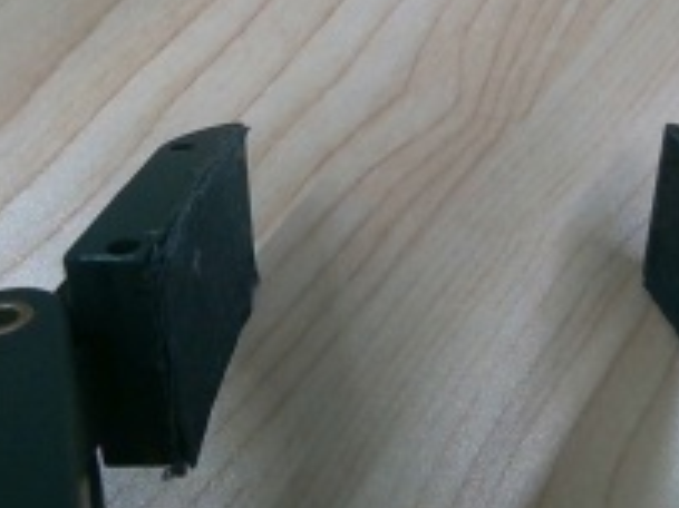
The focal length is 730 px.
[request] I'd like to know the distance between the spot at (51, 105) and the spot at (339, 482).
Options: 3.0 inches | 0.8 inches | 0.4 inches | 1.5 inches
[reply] 3.0 inches
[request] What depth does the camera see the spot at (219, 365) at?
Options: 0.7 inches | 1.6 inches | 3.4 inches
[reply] 3.4 inches
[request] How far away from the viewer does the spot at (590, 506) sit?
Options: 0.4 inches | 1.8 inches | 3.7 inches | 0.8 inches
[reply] 3.7 inches
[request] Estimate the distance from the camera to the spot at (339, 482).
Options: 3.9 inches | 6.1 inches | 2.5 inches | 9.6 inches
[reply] 3.9 inches
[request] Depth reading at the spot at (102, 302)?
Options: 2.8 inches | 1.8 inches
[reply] 2.8 inches
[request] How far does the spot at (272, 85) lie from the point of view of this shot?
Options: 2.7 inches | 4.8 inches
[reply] 4.8 inches
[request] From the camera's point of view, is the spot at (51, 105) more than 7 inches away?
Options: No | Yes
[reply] No
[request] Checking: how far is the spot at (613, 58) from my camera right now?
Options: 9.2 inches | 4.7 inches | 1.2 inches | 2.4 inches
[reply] 4.7 inches
